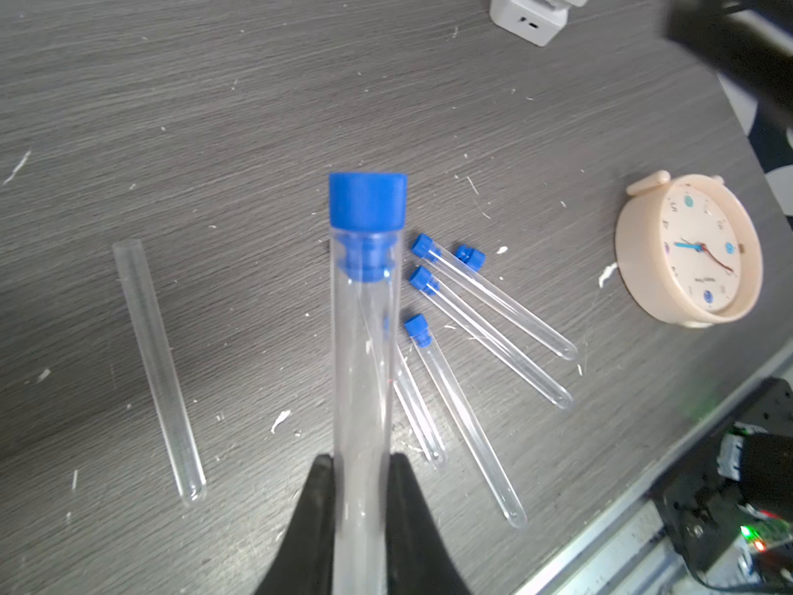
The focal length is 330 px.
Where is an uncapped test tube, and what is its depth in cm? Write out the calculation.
Position in the image: (159, 372)
Endpoints: (125, 240), (195, 499)
Size in pixels = sqrt((195 - 125)**2 + (499 - 240)**2) = 268 px
Real size ~ 15.0 cm
Depth = focal length * real size / size in pixels = 330 * 15.0 / 268 = 18.5 cm
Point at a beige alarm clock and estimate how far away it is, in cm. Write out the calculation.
Position in the image: (694, 252)
Endpoints: (681, 325), (696, 174)
Size in pixels = sqrt((696 - 681)**2 + (325 - 174)**2) = 152 px
Real size ~ 12.9 cm
Depth = focal length * real size / size in pixels = 330 * 12.9 / 152 = 28.0 cm
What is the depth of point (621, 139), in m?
0.332
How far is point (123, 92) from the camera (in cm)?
21.9
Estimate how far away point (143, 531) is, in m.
0.186
